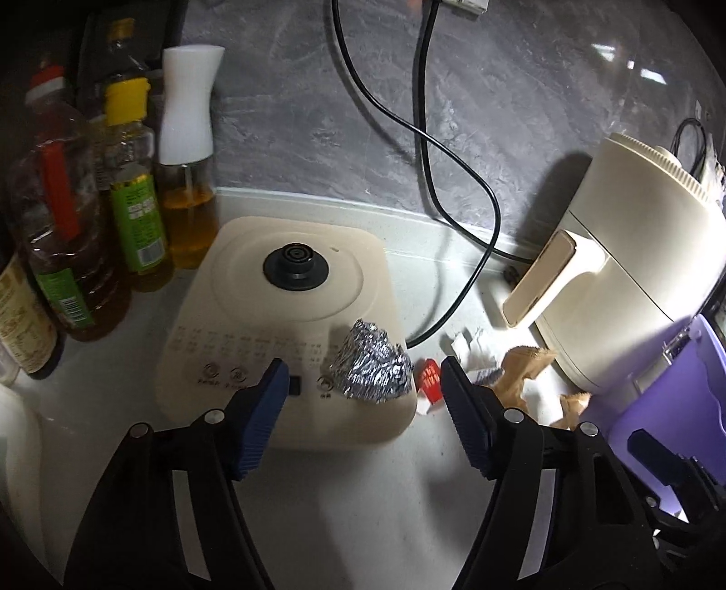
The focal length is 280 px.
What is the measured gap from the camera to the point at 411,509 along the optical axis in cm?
13.4

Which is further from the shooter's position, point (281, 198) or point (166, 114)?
point (281, 198)

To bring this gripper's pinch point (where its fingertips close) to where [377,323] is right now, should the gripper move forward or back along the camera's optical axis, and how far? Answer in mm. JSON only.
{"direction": "forward", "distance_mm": 78}

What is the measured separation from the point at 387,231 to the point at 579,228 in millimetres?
222

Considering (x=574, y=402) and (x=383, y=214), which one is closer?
(x=574, y=402)

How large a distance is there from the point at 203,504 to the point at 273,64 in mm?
300

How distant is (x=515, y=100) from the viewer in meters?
0.217

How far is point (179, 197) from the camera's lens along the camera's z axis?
0.647 feet

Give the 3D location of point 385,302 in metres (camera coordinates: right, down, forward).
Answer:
(0.019, 0.009, 0.230)

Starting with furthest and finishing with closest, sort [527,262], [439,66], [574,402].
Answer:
[527,262]
[439,66]
[574,402]

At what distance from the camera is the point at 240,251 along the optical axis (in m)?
0.234

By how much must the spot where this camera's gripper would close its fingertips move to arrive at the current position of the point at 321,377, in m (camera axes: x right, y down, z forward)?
(-0.025, 0.018, 0.035)

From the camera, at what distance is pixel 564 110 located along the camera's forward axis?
0.216 m

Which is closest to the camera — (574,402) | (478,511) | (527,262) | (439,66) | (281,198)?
(478,511)

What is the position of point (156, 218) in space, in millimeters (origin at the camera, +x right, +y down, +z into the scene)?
(-172, -61, 183)

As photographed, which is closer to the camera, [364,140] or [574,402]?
[574,402]

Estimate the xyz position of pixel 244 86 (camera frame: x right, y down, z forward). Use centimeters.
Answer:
(-11.2, -19.7, 19.7)

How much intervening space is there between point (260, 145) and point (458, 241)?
0.837ft

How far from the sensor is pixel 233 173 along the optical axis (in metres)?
0.261

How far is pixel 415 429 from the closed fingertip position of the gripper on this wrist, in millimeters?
88

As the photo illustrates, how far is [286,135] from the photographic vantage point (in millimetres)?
241

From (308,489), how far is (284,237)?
0.218m

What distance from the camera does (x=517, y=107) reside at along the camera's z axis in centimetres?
22.3

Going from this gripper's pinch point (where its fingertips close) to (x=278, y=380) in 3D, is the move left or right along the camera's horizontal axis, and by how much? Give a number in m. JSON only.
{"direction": "left", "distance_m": 0.030}

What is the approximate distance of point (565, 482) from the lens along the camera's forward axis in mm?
48

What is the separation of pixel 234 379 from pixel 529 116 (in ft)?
1.234

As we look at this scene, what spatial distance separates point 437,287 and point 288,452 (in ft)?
0.755
